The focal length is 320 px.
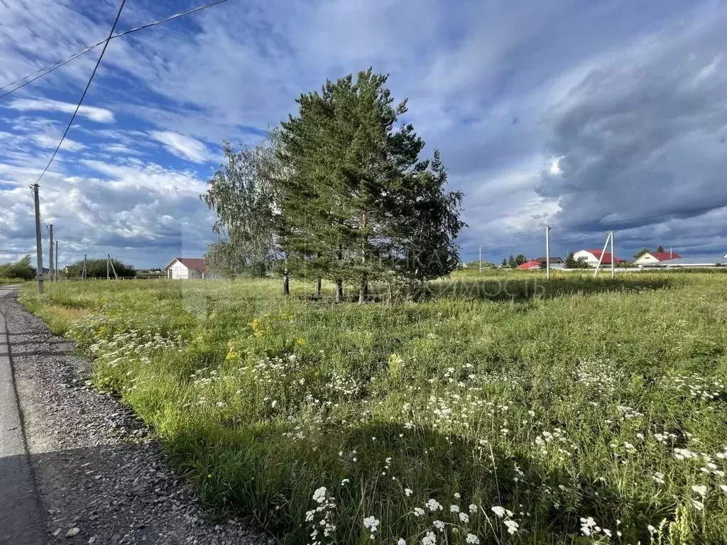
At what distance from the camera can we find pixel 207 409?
3701mm

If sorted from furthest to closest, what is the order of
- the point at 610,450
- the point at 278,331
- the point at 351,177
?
the point at 351,177
the point at 278,331
the point at 610,450

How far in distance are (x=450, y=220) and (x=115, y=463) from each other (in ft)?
44.7

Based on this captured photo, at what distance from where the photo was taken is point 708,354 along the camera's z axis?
584cm

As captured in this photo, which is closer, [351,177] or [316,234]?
[351,177]

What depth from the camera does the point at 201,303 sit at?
12805 millimetres

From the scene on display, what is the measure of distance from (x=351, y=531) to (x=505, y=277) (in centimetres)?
2897

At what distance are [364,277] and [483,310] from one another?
4.96 metres

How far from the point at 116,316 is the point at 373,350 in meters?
7.43

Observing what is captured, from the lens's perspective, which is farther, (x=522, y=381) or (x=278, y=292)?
(x=278, y=292)

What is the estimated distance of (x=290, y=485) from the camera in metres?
2.43

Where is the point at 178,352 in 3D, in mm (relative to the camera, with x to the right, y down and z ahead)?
(-3338, 1442, 5773)

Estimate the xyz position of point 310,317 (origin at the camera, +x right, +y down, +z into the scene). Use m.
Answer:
(-1.59, 1.36, 9.62)

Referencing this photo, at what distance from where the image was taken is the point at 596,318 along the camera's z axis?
8.56 meters

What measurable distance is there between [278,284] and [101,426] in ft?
69.5

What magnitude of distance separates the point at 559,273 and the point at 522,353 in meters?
29.5

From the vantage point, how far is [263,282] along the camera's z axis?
22.4m

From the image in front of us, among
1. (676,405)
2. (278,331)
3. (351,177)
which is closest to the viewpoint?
(676,405)

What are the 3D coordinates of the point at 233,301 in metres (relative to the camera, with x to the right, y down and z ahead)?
(-5.19, 1.18, 12.80)

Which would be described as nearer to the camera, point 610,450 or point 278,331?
point 610,450

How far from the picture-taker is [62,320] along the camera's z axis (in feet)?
30.2

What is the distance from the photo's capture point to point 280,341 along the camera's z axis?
22.1 ft

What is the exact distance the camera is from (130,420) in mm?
3674
